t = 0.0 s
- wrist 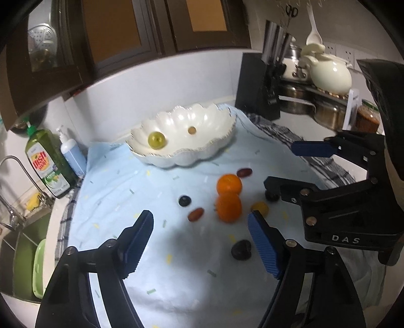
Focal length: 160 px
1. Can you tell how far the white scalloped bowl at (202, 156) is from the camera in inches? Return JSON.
{"value_in": 12.3}
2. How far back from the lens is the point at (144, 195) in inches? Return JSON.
{"value_in": 11.8}
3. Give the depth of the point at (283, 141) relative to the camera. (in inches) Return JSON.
{"value_in": 14.2}
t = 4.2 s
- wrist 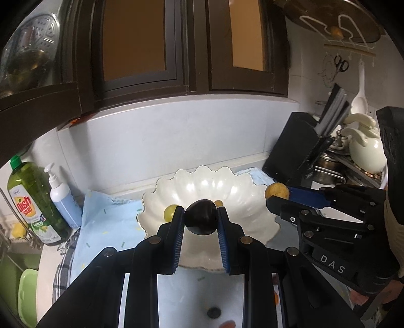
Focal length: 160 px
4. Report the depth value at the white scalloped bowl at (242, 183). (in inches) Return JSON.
{"value_in": 15.0}
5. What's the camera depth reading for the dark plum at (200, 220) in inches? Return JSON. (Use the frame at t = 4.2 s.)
{"value_in": 4.4}
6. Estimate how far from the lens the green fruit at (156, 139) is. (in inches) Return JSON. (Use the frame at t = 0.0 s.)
{"value_in": 15.3}
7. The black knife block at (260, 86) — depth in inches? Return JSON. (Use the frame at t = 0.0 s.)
{"value_in": 15.2}
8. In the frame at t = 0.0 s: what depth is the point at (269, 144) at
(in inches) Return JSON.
{"value_in": 13.5}
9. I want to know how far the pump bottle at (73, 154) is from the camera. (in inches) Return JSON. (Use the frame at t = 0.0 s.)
{"value_in": 13.8}
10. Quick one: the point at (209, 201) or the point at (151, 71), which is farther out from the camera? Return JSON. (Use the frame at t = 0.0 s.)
{"value": "point at (151, 71)"}
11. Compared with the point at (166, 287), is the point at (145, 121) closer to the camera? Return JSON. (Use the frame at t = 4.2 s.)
{"value": false}
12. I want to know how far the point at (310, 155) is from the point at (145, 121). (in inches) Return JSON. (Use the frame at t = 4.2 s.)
{"value_in": 16.0}
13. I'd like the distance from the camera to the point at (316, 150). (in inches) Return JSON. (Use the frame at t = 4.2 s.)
{"value_in": 11.7}
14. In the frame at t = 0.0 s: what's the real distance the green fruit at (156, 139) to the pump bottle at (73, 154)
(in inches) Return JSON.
{"value_in": 10.7}
